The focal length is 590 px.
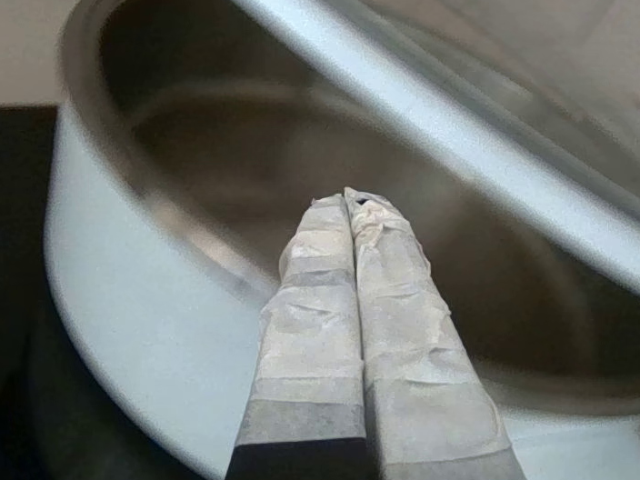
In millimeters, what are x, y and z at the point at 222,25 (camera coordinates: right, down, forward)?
(-62, -136, 369)

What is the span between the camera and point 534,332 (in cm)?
33.6

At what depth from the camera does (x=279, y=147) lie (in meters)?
0.40

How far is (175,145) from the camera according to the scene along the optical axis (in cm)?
35.8

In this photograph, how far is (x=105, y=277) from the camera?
0.21m

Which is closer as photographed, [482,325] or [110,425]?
[110,425]

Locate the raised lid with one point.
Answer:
(445, 138)

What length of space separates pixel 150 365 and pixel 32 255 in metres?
0.11

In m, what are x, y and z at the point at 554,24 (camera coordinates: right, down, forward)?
(0.181, -0.168, 0.458)

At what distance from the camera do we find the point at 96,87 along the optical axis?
0.20 meters

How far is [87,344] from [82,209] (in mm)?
58

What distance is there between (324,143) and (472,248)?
4.95 inches

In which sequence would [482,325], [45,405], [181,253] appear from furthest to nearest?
[482,325]
[45,405]
[181,253]

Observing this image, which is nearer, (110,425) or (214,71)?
(110,425)

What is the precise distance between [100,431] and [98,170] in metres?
0.11

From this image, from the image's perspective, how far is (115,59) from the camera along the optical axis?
283mm

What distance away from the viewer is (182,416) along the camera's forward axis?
0.711 ft

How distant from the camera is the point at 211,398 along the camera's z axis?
0.20m
